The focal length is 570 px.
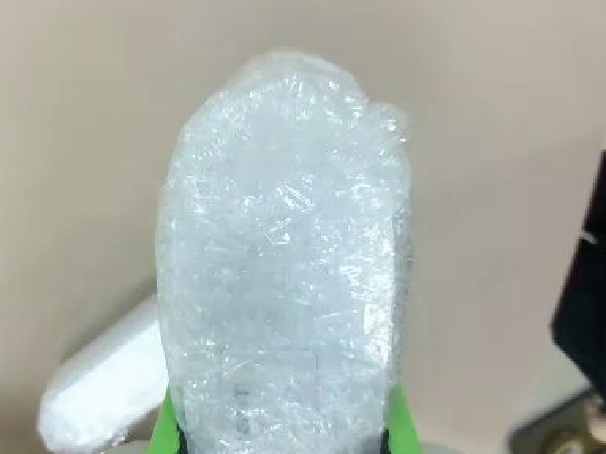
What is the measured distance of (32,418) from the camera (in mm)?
427

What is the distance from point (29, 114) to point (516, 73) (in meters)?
0.376

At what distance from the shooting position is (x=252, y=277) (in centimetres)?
11.5

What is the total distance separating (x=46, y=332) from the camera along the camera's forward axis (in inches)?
16.36

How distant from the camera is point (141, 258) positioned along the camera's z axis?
41.5 centimetres

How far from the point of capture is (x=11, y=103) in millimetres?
380

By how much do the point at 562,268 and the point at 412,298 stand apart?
0.141 m

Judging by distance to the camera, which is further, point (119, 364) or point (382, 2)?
point (382, 2)

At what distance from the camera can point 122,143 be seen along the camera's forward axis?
1.304 ft

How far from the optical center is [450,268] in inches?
17.70

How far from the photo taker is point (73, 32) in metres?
0.377

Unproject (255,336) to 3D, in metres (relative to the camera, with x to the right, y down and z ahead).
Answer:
(-0.010, 0.023, 0.117)

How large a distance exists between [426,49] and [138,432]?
381 mm

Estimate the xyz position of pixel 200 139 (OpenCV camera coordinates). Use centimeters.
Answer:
(-2.1, -1.8, 11.5)

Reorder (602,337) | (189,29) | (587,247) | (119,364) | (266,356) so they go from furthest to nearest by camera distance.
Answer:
1. (587,247)
2. (602,337)
3. (189,29)
4. (119,364)
5. (266,356)

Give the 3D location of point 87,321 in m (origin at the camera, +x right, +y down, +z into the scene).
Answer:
(-0.166, 0.074, 0.419)

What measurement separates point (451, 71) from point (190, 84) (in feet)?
0.643

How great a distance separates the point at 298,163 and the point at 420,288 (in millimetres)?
354

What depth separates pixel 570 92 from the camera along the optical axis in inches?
17.14

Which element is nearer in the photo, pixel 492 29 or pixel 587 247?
pixel 492 29

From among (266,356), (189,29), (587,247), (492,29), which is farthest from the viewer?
(587,247)

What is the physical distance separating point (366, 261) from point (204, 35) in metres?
0.321

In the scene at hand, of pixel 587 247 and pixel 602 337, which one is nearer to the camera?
pixel 602 337
